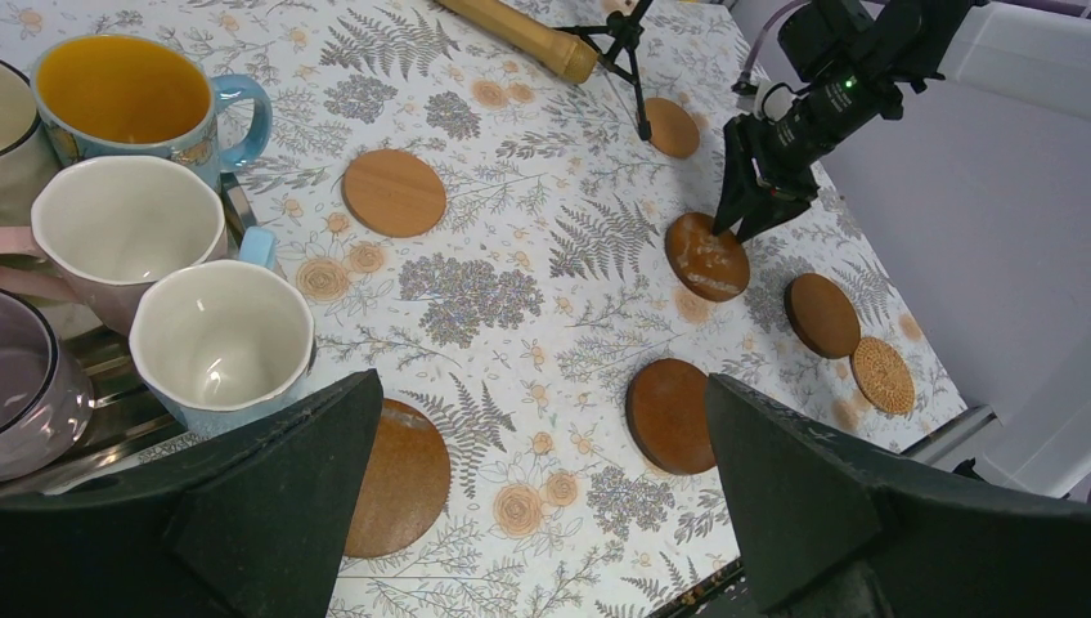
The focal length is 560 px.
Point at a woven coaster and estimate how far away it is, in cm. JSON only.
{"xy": [880, 370], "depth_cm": 67.2}
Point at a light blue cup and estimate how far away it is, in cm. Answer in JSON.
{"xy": [221, 337], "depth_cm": 32.1}
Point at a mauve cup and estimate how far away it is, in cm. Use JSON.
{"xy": [28, 372], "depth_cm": 33.4}
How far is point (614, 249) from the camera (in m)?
0.58
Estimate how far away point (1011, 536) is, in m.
0.05
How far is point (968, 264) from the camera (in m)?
0.72
